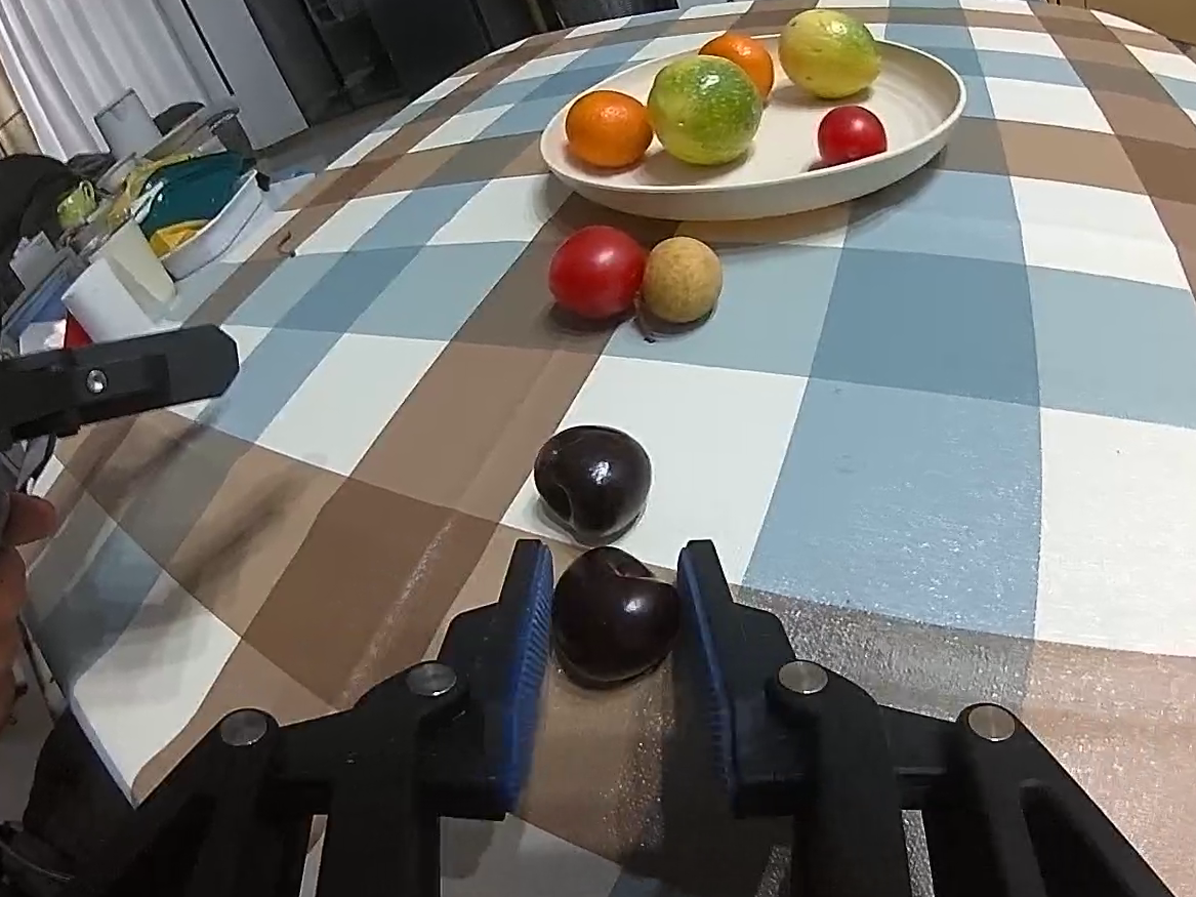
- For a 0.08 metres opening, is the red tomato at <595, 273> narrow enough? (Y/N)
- Y
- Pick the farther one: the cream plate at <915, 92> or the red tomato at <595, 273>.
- The cream plate
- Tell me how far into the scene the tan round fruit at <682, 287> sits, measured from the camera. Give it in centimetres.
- 18.2 centimetres
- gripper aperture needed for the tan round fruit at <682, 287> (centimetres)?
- 2.3 centimetres
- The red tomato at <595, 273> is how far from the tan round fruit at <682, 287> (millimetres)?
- 28 millimetres
